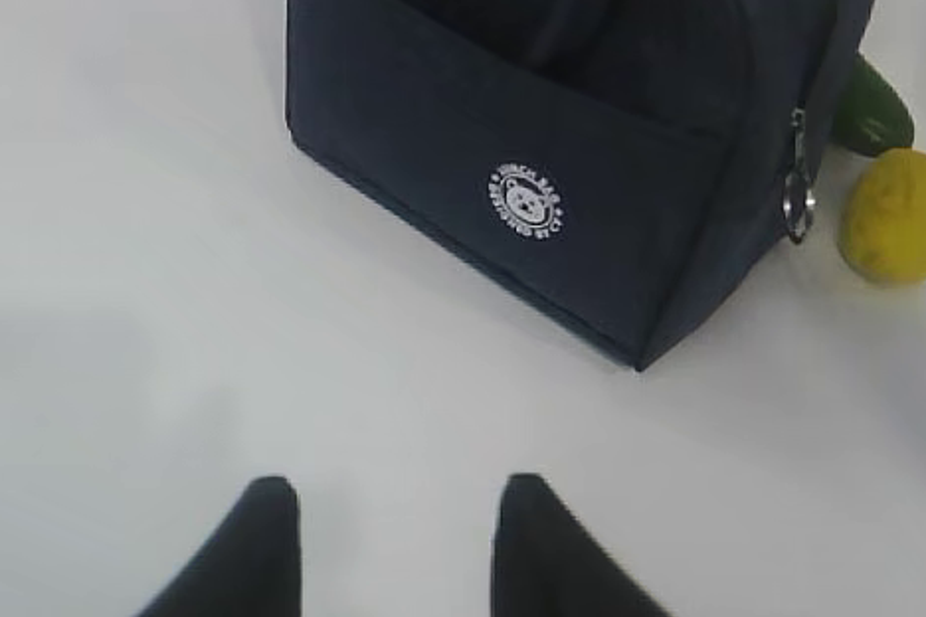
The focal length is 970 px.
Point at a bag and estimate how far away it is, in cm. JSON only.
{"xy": [574, 66], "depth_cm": 32.8}
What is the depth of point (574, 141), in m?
0.340
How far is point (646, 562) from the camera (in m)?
0.357
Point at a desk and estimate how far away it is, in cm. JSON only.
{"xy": [40, 242], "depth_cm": 45.1}
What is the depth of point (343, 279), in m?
0.436
